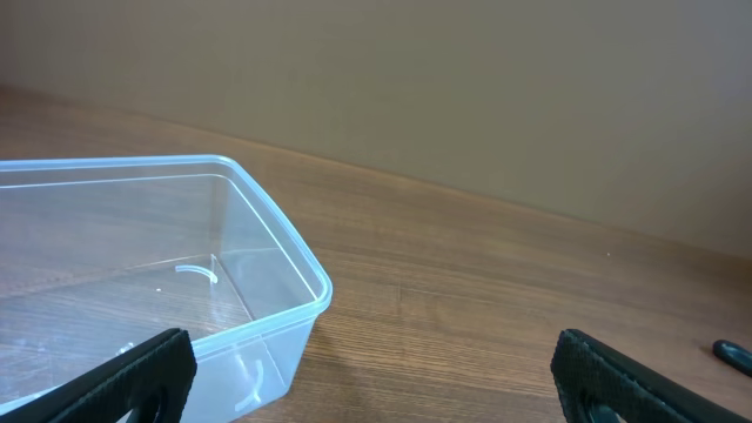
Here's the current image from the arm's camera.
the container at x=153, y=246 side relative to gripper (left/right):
left
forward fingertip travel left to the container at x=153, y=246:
20.0 centimetres
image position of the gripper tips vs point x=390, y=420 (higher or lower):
higher
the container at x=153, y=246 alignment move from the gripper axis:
left by 18.4 centimetres / down by 9.1 centimetres
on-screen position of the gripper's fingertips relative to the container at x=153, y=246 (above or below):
below
